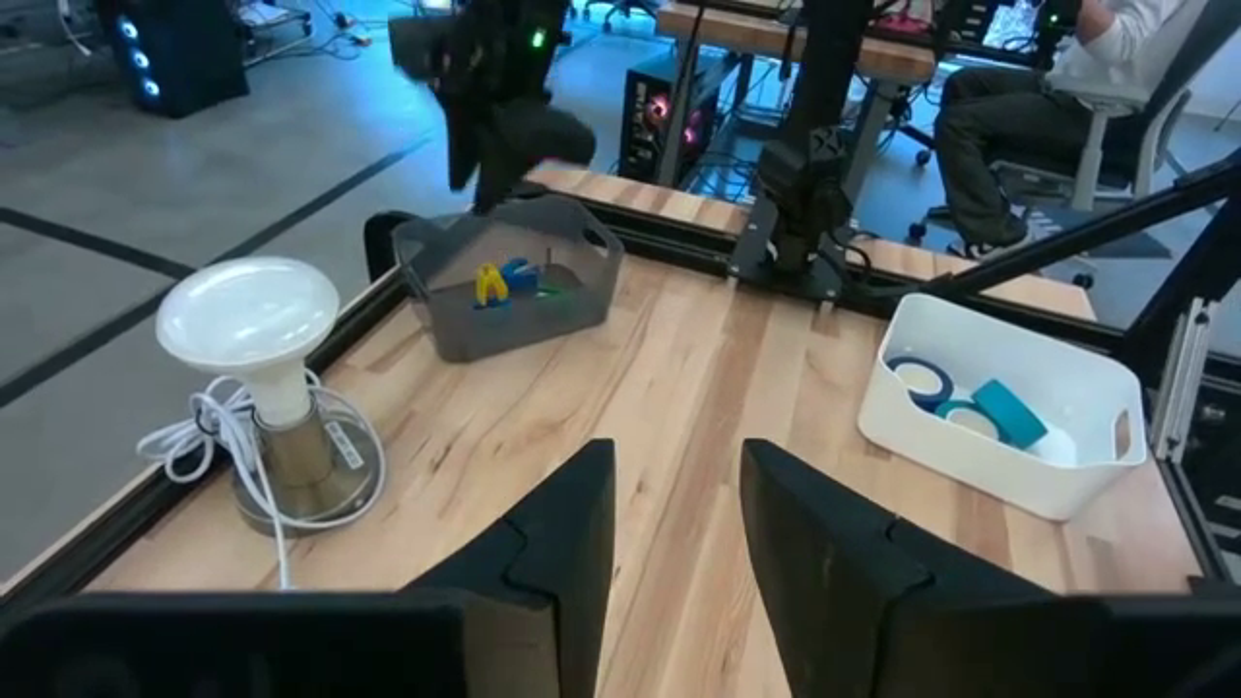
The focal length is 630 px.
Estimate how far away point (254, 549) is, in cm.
42.1
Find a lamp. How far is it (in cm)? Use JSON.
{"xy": [247, 313], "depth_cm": 35.0}
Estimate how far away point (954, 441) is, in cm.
49.3
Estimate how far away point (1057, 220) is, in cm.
218.5
